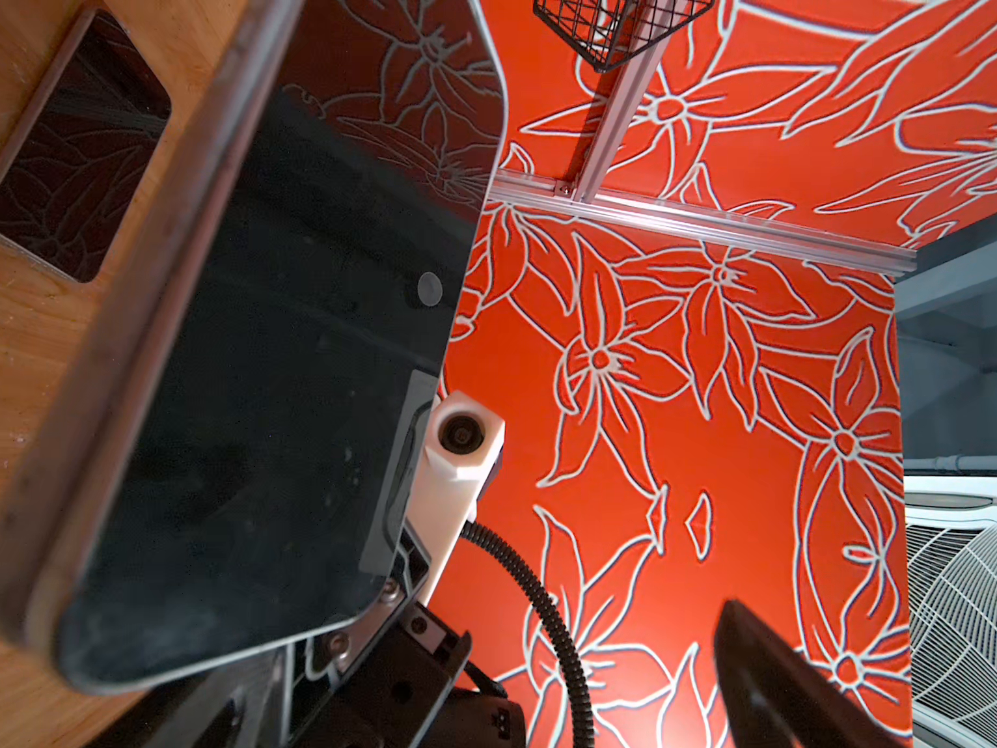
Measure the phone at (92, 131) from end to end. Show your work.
True span ≈ 14.5 cm
Endpoints: (26, 254), (137, 51)
Apparent span = √((137 − 26)² + (254 − 51)²) = 231 px
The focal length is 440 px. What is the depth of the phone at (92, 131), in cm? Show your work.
Depth = focal length × true span / apparent span = 440 × 14.5 / 231 = 27.6 cm
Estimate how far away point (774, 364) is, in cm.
68.7
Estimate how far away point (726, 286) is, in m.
0.708
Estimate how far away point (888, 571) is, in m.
0.636
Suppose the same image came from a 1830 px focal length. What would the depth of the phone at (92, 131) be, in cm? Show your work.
Depth = focal length × true span / apparent span = 1830 × 14.5 / 231 = 114.9 cm
